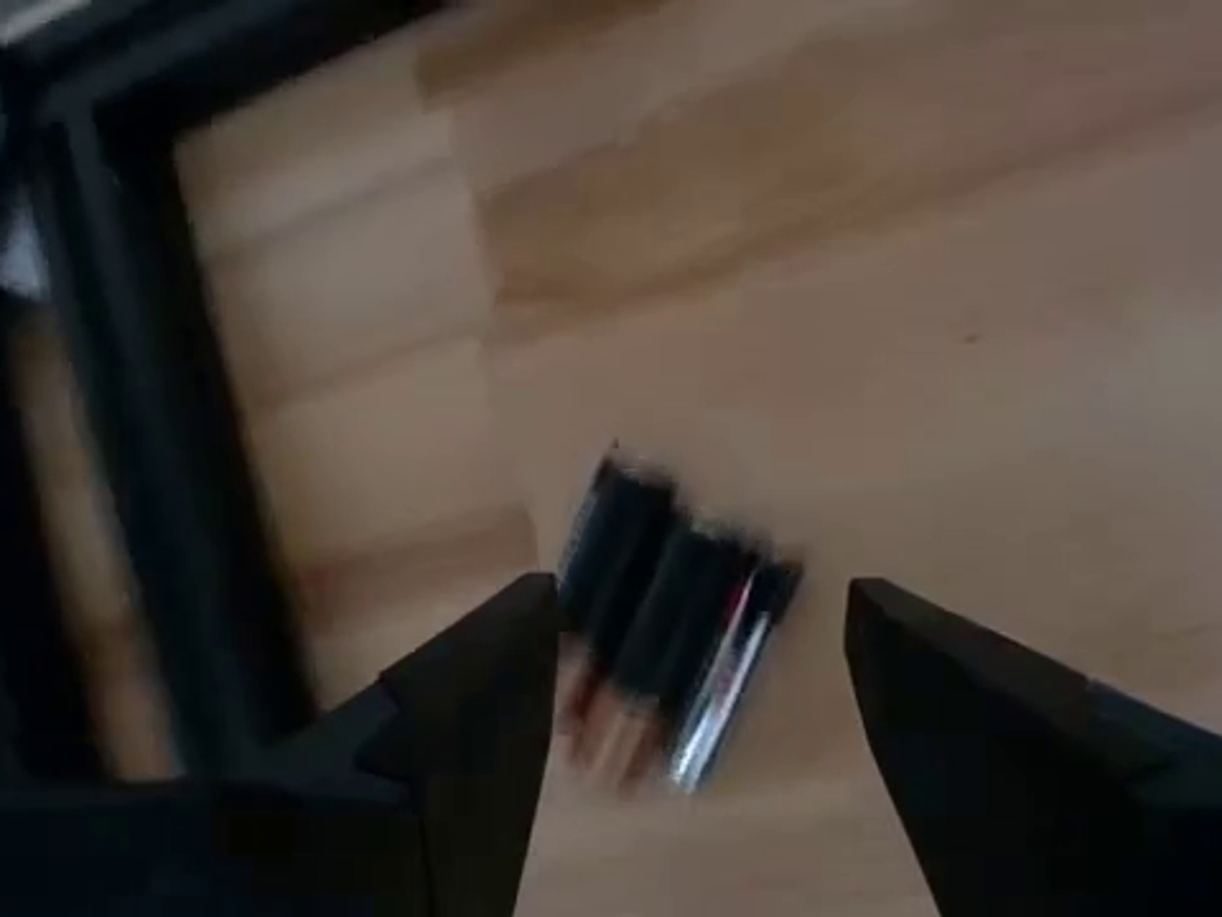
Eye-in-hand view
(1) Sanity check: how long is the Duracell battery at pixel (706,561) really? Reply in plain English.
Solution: I'd guess 5.2 cm.
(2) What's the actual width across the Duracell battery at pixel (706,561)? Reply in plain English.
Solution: 1.4 cm wide.
